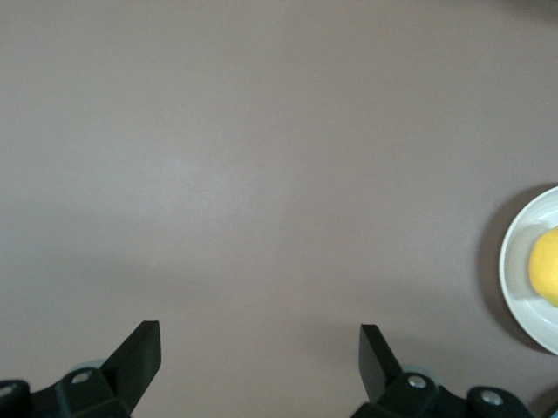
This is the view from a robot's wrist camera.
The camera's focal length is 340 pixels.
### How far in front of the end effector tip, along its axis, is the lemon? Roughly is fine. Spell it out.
eighteen centimetres

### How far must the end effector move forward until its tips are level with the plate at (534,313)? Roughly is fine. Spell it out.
twenty-one centimetres

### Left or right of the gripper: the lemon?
right

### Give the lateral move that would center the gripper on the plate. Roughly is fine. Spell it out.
twenty-nine centimetres to the right

